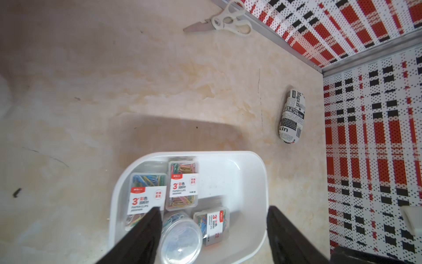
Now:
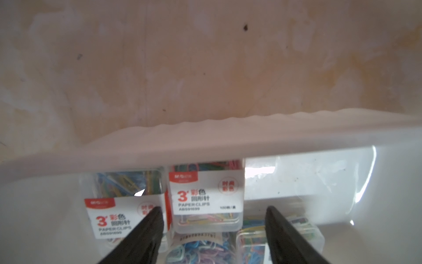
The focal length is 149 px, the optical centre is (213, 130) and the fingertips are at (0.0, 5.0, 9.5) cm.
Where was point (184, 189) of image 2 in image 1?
[176, 182]
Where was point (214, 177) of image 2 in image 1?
[188, 176]
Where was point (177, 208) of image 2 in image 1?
[171, 193]
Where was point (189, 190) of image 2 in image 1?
[178, 182]
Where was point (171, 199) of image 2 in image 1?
[170, 188]
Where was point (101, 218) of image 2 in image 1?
[135, 199]
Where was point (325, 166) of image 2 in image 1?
[226, 180]
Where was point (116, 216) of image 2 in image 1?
[143, 198]
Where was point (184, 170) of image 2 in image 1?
[177, 173]
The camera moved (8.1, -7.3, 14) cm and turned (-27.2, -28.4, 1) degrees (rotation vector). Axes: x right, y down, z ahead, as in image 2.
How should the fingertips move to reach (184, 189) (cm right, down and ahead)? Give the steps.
Match in image 1: (176, 182)
Lens distortion: small
With the camera's turn undone = (176, 182) rotated by (27.2, 28.4, -1) degrees = (253, 108)
Disparity in y = 108 - 189 = -81 px
Pixels from centre = 108 - 130 = -22 px
Depth = (focal length × move down - pixels from centre × move ahead) / disparity = (149 × (-7.3) - (-22) × 14) / (-81) = (-1087.7 - (-308)) / (-81) = -779.7 / (-81) = 9.6 cm
Right of the camera ≈ -1.9 cm
Down from the camera ≈ 3.6 cm
From the fingertips = (right, down, depth) - fingertips = (-1.9, 3.6, 9.6) - (0.0, 5.0, 9.5) = (-1.9, -1.4, 0.1) cm
Is that point where the fingertips would close? maybe
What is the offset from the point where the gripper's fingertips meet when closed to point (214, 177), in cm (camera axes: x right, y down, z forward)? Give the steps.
Match in image 1: (188, 176)
Lens distortion: small
With the camera's turn undone = (188, 176) rotated by (27.2, 28.4, -1) degrees = (265, 102)
Disparity in y = 102 - 177 = -75 px
Pixels from centre = 102 - 130 = -28 px
Depth = (focal length × move down - pixels from centre × move ahead) / disparity = (149 × (-7.3) - (-28) × 14) / (-75) = (-1087.7 - (-392)) / (-75) = -695.7 / (-75) = 9.3 cm
Right of the camera = (x - centre x) × depth / focal length = (214 - 213) × 9.3 / 149 = 0.1 cm
Down from the camera = (y - centre y) × depth / focal length = (177 - 130) × 9.3 / 149 = 2.9 cm
From the fingertips = (right, down, depth) - fingertips = (0.1, 2.9, 9.3) - (0.0, 5.0, 9.5) = (0.1, -2.1, -0.2) cm
Is that point where the fingertips would close? no
